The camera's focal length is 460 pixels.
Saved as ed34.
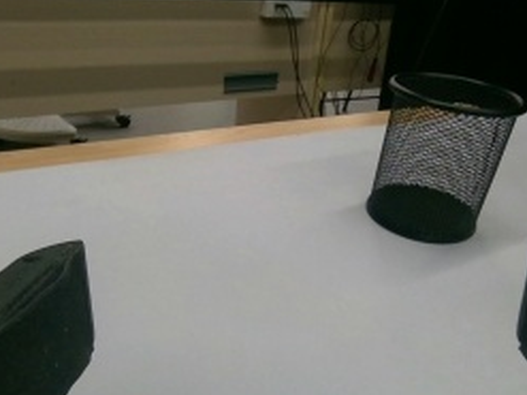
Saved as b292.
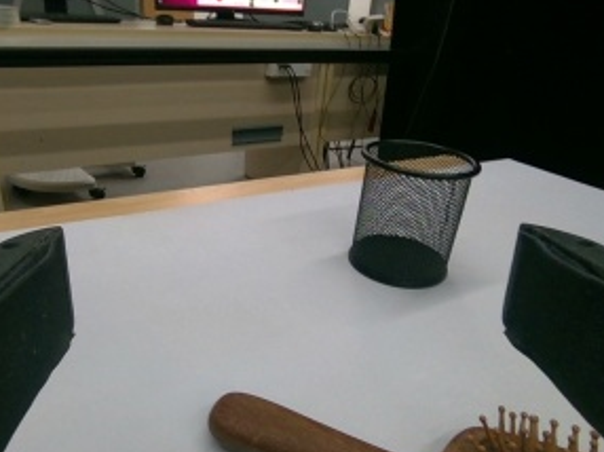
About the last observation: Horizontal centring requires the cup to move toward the left.
